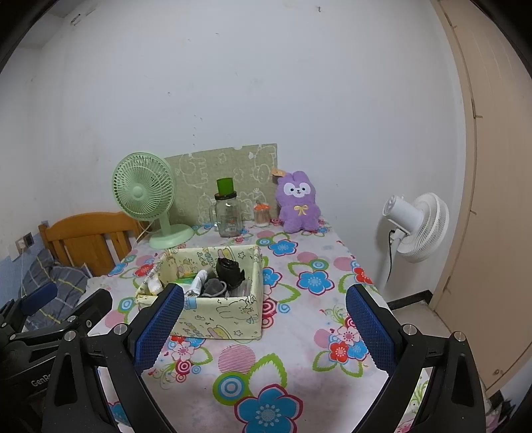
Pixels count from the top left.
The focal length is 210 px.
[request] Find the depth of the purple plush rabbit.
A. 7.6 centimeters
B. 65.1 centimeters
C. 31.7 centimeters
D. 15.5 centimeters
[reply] B. 65.1 centimeters
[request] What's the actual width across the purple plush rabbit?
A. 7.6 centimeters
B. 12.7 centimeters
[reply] B. 12.7 centimeters
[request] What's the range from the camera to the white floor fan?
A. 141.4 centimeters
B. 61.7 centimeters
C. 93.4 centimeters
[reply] B. 61.7 centimeters
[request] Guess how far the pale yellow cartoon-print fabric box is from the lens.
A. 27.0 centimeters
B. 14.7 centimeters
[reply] A. 27.0 centimeters
